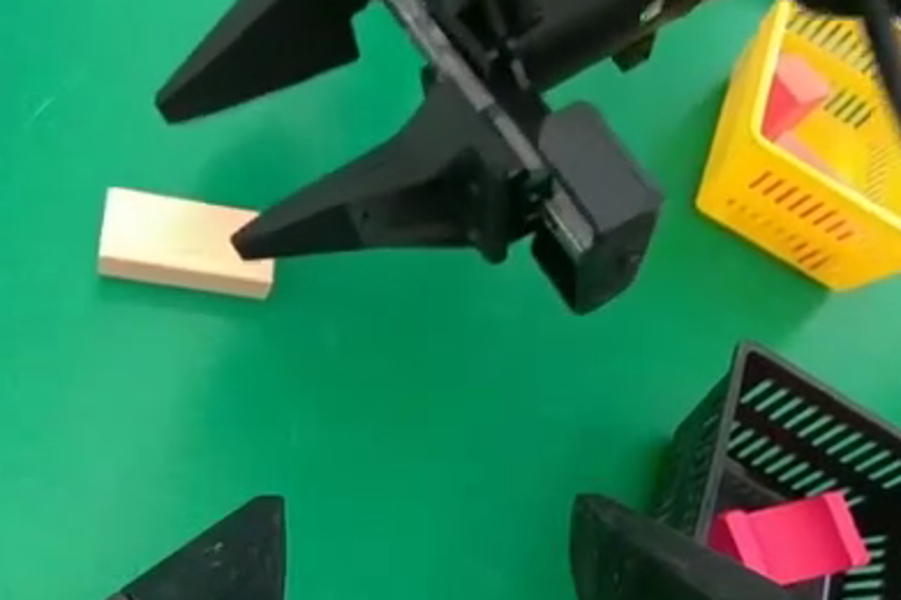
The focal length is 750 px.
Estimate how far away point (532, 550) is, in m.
0.274
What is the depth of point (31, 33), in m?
0.292
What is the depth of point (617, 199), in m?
0.169
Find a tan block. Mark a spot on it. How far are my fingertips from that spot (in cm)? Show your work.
Where the fingertips would meet: pixel (429, 537), depth ≈ 11.0 cm
Tan block: pixel (165, 248), depth ≈ 26.0 cm
Ahead = object depth - fingertip depth = 26.0 - 11.0 = 15.0 cm
Right of the fingertips ≈ -7.8 cm
Down from the fingertips ≈ -7.4 cm
Distance = √(ahead² + right² + down²) = √(15.0² + (-7.8)² + (-7.4)²) = 18.5 cm
